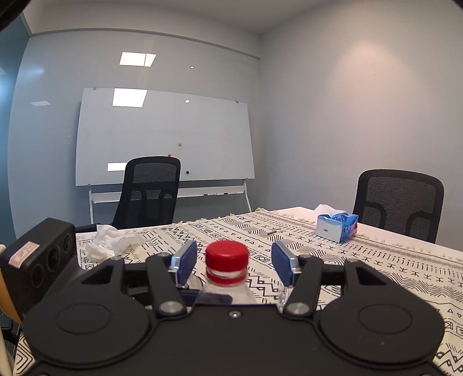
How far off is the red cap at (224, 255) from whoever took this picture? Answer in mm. ~145 mm
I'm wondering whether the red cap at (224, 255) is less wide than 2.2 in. yep
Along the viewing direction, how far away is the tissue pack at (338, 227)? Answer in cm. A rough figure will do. ~64 cm
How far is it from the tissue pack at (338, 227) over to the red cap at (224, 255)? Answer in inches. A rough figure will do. ~24 in
